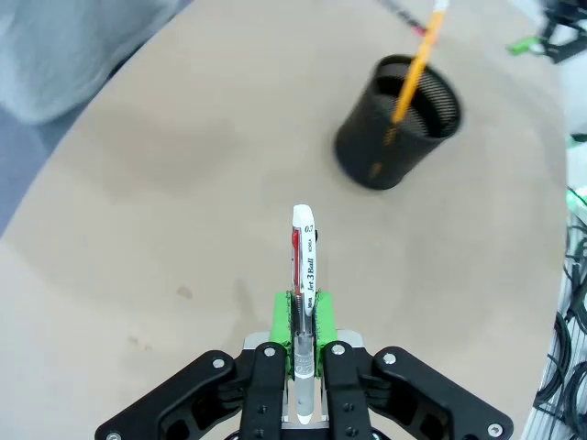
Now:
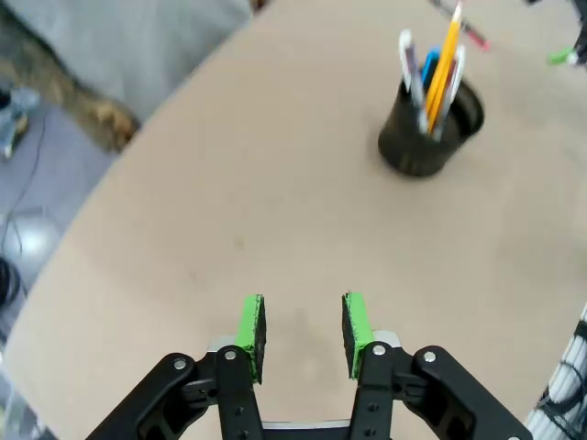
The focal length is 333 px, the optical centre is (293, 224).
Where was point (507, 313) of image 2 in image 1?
[489, 318]
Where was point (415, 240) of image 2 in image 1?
[387, 256]
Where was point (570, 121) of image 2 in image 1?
[519, 115]
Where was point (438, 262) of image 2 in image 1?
[415, 277]
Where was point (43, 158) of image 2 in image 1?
out of view
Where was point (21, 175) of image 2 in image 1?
out of view
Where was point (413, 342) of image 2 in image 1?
hidden
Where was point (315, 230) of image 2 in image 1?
[271, 257]
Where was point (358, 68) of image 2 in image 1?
[300, 66]
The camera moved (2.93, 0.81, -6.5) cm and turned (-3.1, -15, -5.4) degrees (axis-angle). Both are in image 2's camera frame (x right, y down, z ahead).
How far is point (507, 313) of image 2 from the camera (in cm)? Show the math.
Match in image 1: (489, 318)
Lens distortion: too large to triangulate
Depth ≈ 30.4 cm
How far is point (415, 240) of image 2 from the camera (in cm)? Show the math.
Match in image 1: (387, 256)
Lens distortion: too large to triangulate
Depth ≈ 32.5 cm
